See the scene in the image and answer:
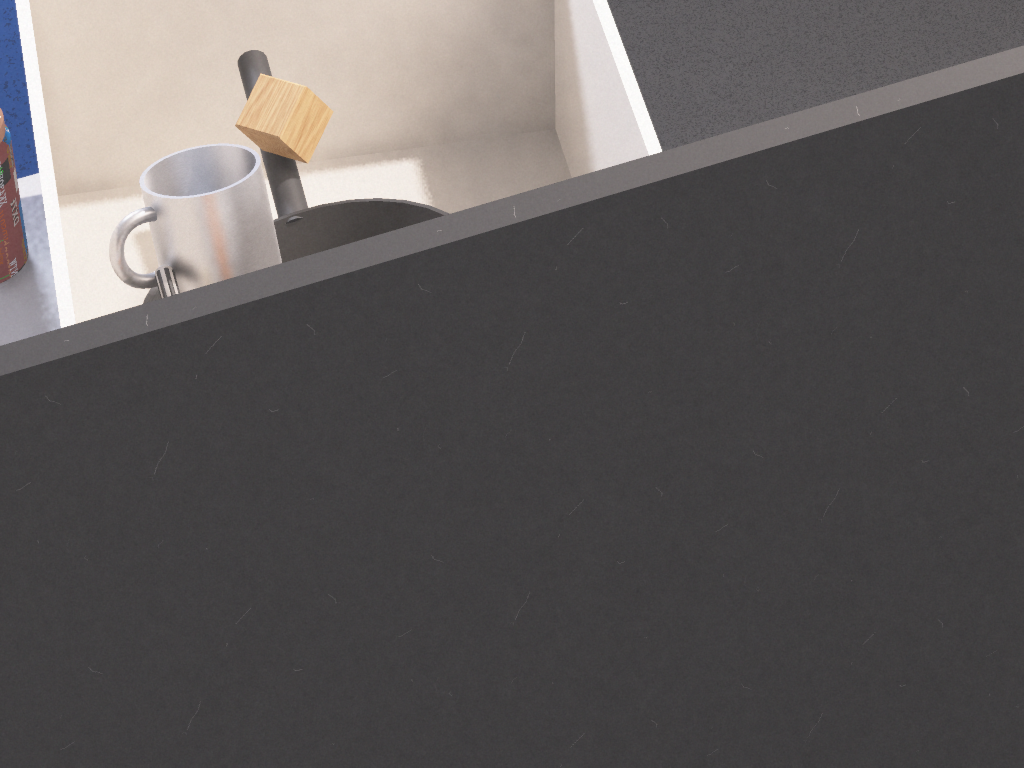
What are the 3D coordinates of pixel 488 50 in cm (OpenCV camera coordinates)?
(-1.8, -24.9, 239.0)

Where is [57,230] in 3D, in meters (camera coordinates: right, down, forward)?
(-0.289, -0.098, 2.037)

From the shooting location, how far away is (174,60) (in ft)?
7.680

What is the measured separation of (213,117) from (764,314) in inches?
31.65

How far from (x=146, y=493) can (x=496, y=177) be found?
878 millimetres

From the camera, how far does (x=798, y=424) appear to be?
1747 millimetres

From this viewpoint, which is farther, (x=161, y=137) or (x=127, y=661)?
(x=161, y=137)

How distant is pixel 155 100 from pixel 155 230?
0.936ft

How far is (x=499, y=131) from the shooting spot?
96.24 inches

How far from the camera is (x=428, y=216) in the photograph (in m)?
2.152

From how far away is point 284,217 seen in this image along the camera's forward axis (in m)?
2.186

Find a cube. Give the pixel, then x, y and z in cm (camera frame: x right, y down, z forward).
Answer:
[284,118], at (-15.5, -18.1, 218.2)

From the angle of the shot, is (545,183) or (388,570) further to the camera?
(545,183)

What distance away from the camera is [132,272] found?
2.093m

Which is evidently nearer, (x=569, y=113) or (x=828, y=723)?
(x=828, y=723)

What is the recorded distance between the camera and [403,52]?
7.796 ft

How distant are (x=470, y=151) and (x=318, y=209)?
0.906 feet

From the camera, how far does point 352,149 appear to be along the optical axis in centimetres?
242.9
